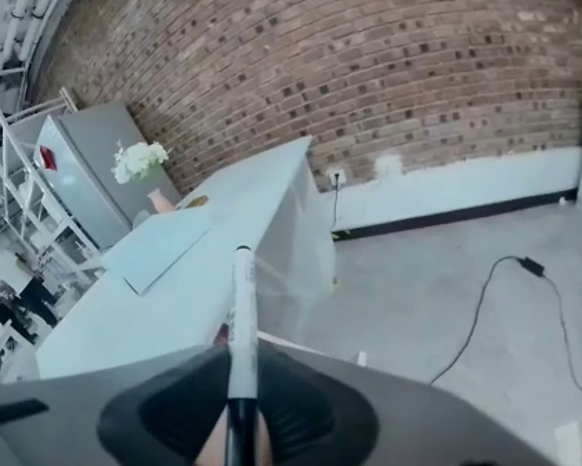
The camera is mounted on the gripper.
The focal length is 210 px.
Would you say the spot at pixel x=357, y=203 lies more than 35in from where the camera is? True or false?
True.
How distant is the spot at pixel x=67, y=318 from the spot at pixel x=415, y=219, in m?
The estimated distance from the spot at pixel x=67, y=318 to the spot at pixel x=415, y=219 is 1.774m.
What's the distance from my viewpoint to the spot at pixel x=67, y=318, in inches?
From the lens, the spot at pixel x=67, y=318 is about 15.1in away.
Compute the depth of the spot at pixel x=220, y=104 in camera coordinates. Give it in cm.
The spot at pixel x=220, y=104 is at a depth of 109.8cm.
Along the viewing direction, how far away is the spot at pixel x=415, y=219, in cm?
The distance between the lens and the spot at pixel x=415, y=219 is 131.0cm.
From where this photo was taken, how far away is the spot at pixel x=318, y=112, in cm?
The camera sees the spot at pixel x=318, y=112 at a depth of 107.6cm.
